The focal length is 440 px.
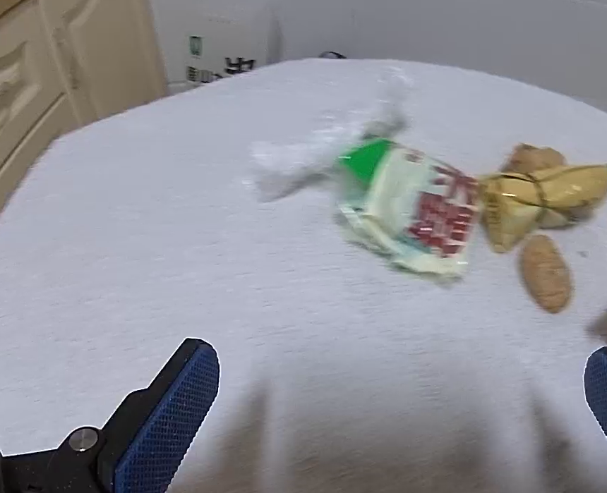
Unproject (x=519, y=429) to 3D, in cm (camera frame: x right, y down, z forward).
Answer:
(8.2, 7.6, 14.9)

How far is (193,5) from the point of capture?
956 millimetres

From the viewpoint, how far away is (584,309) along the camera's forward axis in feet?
0.576

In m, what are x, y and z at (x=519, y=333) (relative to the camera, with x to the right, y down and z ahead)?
(0.093, 0.041, 0.175)

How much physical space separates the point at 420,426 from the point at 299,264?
0.312 feet

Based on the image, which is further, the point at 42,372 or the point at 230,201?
the point at 230,201

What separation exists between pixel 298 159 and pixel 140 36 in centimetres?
94.4

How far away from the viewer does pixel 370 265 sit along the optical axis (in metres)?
0.208

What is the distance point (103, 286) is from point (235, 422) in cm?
10.4

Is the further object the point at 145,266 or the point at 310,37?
the point at 310,37

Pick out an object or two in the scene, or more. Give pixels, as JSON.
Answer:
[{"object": "tan crumpled wrapper", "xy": [547, 190]}, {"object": "clear plastic wrapper", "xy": [321, 148]}, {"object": "green-white-red packet", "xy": [416, 215]}]

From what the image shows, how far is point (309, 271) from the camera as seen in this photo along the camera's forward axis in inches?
8.27

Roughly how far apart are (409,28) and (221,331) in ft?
3.137

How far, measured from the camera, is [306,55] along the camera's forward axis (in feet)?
3.357

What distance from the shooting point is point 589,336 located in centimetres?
16.6

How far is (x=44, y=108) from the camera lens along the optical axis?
688 millimetres

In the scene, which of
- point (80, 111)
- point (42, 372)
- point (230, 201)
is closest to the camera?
point (42, 372)

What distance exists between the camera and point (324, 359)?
0.596ft
